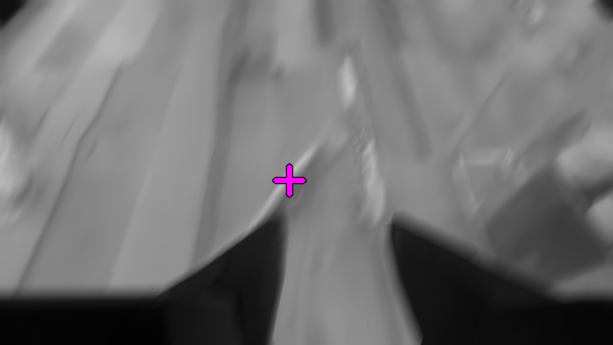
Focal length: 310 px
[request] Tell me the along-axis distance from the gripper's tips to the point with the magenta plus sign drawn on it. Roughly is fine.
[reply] 11 cm.
